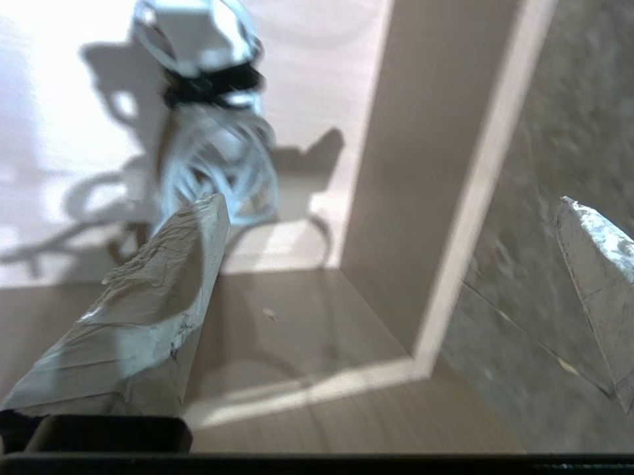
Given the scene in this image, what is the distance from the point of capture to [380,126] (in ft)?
0.993

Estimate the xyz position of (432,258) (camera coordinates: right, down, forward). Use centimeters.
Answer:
(7.1, 1.3, 25.6)

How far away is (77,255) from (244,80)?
16.0 centimetres

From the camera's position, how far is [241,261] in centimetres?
33.8

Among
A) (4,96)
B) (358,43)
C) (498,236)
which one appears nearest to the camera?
(4,96)

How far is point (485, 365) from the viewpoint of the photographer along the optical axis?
373mm

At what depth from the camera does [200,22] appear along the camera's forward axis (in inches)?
8.10

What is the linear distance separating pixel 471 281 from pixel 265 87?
250mm

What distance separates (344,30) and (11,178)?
0.219 meters

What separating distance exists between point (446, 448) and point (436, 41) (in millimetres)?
239

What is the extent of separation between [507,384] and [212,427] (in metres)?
0.248

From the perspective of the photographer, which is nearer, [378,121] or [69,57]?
[69,57]

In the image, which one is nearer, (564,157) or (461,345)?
(564,157)

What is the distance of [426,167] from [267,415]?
0.565 ft

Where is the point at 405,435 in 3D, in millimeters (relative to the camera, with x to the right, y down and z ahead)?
(52, 116, 244)

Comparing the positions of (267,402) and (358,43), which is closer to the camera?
(267,402)

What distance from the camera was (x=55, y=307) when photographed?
10.82 inches

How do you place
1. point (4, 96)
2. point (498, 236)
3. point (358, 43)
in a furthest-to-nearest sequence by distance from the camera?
1. point (498, 236)
2. point (358, 43)
3. point (4, 96)

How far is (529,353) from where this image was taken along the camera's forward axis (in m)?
0.328

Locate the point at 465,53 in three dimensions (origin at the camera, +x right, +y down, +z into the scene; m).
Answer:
(0.080, -0.099, 0.223)

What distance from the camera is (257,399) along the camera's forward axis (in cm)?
23.9

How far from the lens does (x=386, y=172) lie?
0.298 m

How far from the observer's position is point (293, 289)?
0.332 meters
